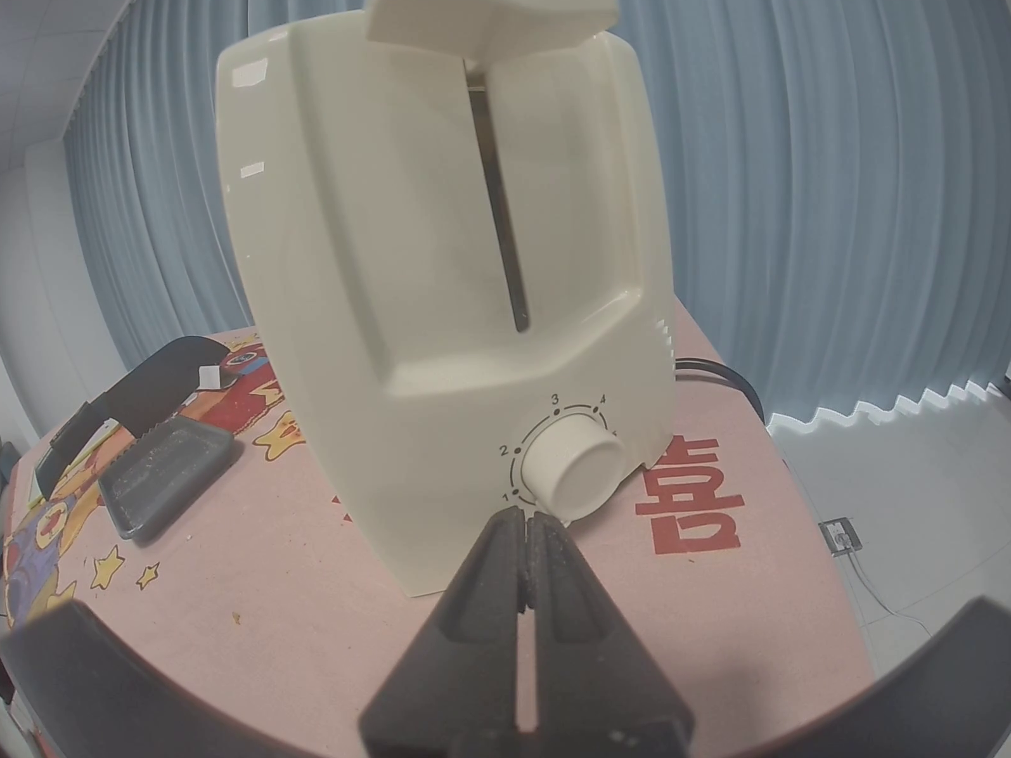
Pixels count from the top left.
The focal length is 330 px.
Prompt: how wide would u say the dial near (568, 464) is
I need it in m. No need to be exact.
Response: roughly 0.03 m

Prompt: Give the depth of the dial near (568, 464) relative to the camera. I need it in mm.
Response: roughly 81 mm

